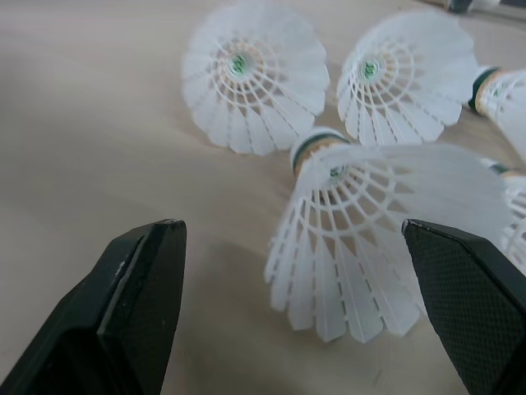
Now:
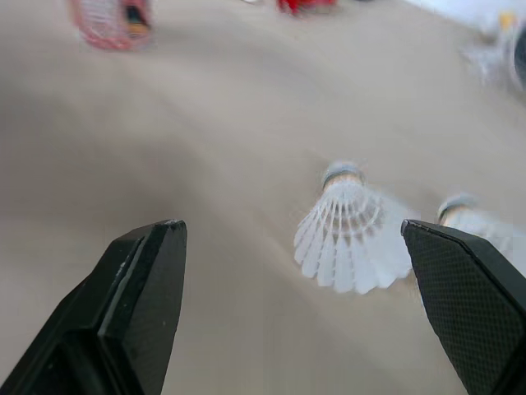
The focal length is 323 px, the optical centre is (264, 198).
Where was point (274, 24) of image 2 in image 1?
out of view
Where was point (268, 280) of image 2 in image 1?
[183, 166]
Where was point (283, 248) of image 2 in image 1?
[193, 138]
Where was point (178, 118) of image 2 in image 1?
[43, 59]
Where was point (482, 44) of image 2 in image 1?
out of view
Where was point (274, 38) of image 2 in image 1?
out of view
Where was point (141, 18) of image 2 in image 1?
out of view
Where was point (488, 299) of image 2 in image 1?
on the gripper
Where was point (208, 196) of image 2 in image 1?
[94, 113]
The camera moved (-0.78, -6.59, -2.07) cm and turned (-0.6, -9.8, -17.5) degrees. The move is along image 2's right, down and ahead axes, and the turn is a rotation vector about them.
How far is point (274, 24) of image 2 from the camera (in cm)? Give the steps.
In image 1: out of view, so can't triangulate
Estimated depth: about 40.0 cm
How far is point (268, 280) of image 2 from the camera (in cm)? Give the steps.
In image 1: (183, 166)
Lens distortion: small
With the camera's turn undone = (183, 166) rotated by (0.6, 9.8, 17.5) degrees = (252, 149)
Disparity in y = 149 - 280 = -131 px
Pixels from centre = 149 - 198 = -49 px
Depth = (focal length * move down - pixels from centre * move ahead) / disparity = (323 * (-6.59) - (-49) * (-2.07)) / (-131) = (-2128.57 - 101.43) / (-131) = -2230 / (-131) = 17.0 cm
